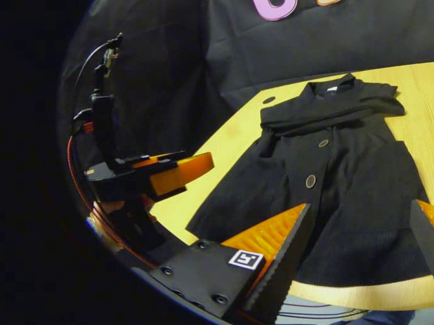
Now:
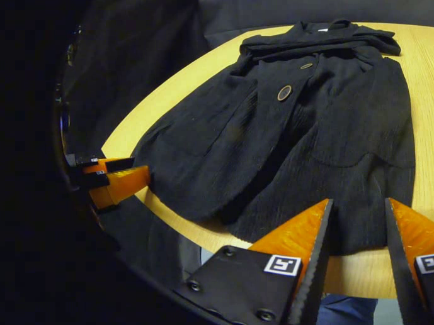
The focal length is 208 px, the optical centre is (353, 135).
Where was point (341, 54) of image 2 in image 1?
[352, 124]
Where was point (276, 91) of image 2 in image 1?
[303, 179]
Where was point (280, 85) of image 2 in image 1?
[305, 173]
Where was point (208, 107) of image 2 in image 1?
[248, 189]
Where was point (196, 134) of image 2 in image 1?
[246, 214]
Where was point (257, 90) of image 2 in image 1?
[287, 174]
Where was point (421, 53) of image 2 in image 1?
[424, 104]
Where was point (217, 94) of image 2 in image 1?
[253, 175]
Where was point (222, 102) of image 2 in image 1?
[260, 184]
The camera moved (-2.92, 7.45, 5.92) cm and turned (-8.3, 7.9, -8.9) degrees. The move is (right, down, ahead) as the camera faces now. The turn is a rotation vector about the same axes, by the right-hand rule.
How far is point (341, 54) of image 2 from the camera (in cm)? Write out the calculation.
Match in image 1: (352, 124)
Lens distortion: too large to triangulate
Depth ≈ 34.6 cm
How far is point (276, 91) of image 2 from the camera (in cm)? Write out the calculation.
Match in image 1: (303, 179)
Lens distortion: too large to triangulate
Depth ≈ 23.9 cm
